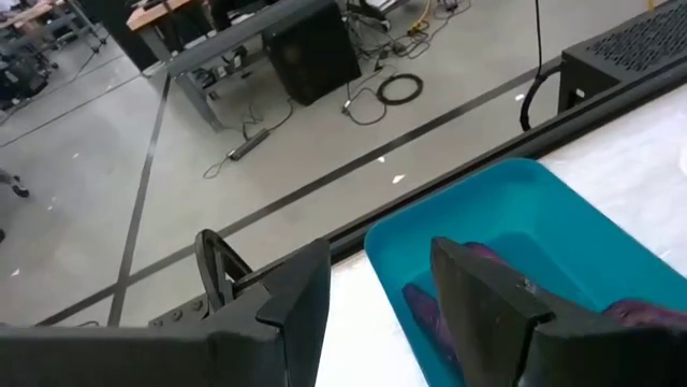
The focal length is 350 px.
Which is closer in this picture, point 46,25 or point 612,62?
point 612,62

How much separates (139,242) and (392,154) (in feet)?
5.035

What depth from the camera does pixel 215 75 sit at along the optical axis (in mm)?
2675

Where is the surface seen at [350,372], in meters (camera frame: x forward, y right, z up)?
(0.247, 0.003, -0.125)

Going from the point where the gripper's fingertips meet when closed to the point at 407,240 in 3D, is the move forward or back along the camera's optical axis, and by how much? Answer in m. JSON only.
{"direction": "forward", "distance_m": 0.139}

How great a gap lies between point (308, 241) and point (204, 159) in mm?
1266

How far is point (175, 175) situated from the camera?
2.387m

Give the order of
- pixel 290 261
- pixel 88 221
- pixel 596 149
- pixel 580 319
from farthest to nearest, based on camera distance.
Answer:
1. pixel 88 221
2. pixel 596 149
3. pixel 290 261
4. pixel 580 319

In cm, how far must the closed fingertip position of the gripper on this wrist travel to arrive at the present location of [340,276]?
20.0

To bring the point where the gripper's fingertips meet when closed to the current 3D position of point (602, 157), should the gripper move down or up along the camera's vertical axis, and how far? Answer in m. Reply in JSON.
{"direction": "up", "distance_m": 0.053}

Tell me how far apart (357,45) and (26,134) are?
4309 mm

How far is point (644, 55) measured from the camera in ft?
2.445

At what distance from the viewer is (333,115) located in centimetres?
218.1

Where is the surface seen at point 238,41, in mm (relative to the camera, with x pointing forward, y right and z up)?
(2315, -719, 1040)

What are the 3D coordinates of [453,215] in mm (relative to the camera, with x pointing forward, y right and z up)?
(249, 77, -13)

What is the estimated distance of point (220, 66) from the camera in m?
2.708

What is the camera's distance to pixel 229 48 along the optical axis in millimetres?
2342

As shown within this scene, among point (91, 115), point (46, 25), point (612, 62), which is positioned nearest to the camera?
point (612, 62)

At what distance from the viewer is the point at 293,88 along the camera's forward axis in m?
2.346

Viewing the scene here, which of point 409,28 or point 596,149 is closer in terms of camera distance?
point 596,149

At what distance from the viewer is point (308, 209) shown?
5.494 ft

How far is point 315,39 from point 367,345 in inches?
88.16

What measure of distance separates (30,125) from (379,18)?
4.309 metres

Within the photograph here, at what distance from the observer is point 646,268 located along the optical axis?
0.171 meters

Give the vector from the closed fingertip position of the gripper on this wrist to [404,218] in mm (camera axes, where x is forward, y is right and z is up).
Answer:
(129, 29, 4)

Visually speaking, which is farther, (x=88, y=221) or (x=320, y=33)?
(x=88, y=221)

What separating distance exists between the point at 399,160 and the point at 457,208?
1.457 meters
